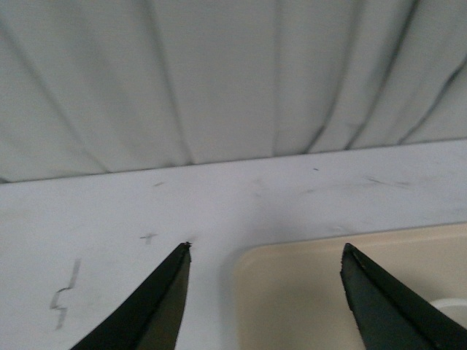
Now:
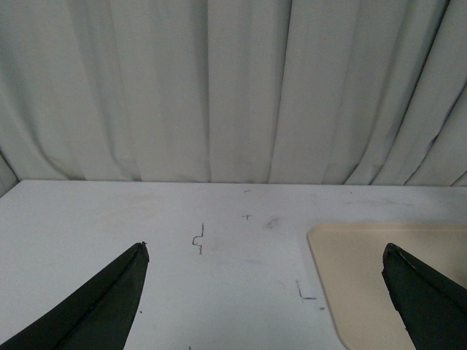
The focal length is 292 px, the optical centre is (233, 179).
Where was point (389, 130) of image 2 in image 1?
[373, 69]
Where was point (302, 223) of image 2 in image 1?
[232, 242]
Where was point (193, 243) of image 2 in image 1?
[52, 306]
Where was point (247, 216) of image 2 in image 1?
[150, 236]
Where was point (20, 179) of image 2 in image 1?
out of view
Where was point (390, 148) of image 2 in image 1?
[377, 98]
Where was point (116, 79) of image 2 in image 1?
out of view
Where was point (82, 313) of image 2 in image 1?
on the gripper
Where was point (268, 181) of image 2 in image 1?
[192, 161]
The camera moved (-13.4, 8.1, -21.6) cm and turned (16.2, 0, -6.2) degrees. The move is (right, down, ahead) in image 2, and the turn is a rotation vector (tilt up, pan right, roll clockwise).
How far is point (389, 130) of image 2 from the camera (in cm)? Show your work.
Same point in image 1: (373, 69)
Lens distortion: small
With the camera's turn undone = (373, 69) rotated by (-16.2, 0, 6.2) degrees = (371, 171)
Shift in y = 171 − 130 = 41 px
Pixels from centre = 171 − 179 = -8 px
Depth = (focal length × move down − pixels from centre × move ahead) / shift = (292 × 8.1 − (-8) × (-21.6)) / 41 = (2365.2 − 172.8) / 41 = 2192.4 / 41 = 53.5 cm
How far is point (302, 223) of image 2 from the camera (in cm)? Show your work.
Same point in image 1: (232, 242)
Lens distortion: small
With the camera's turn undone = (232, 242) rotated by (-16.2, 0, 6.2) degrees = (220, 336)
Shift in y = 336 − 223 = 113 px
Pixels from centre = 336 − 179 = 157 px
Depth = (focal length × move down − pixels from centre × move ahead) / shift = (292 × 8.1 − 157 × (-21.6)) / 113 = (2365.2 − (-3391.2)) / 113 = 5756.4 / 113 = 50.9 cm
